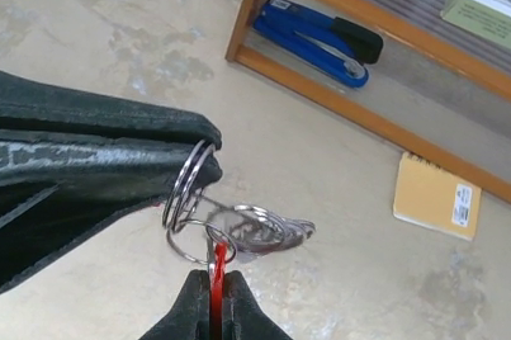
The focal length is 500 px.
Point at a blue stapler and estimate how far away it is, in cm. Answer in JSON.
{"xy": [313, 38], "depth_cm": 58.5}
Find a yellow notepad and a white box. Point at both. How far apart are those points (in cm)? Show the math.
Yellow notepad: pixel (436, 197), depth: about 58.6 cm
White box: pixel (510, 6), depth: about 44.5 cm
Offset in the image plane: about 16.3 cm
Depth offset = 58.6 - 44.5 = 14.1 cm
Straight-line distance = sqrt(offset in the image plane^2 + depth offset^2) = sqrt(16.3^2 + 14.1^2) = 21.6 cm
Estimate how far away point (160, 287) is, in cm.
50.8
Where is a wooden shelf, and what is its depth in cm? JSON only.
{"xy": [377, 108], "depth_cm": 61.3}
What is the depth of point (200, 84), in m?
0.581
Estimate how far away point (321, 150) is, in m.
0.585
